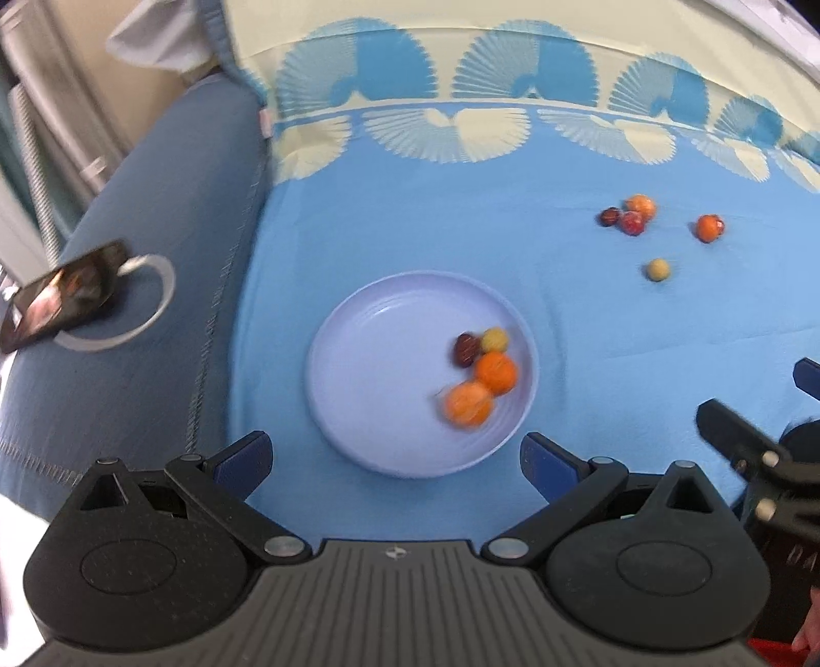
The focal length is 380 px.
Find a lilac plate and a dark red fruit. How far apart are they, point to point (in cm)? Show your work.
Lilac plate: at (359, 359), depth ~ 35.2 cm
Dark red fruit: at (465, 350), depth ~ 33.4 cm
Offset across the image ~ 9.6 cm
Depth offset = 35.2 - 33.4 = 1.8 cm
Distance = sqrt(offset across the image**2 + depth offset**2) = sqrt(9.6**2 + 1.8**2) = 9.8 cm
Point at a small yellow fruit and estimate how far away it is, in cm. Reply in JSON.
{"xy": [495, 340], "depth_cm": 33.2}
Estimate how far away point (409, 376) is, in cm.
34.1
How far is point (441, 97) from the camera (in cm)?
54.5
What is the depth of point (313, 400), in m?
0.31
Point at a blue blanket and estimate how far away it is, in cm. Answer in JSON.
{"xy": [564, 318], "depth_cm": 35.9}
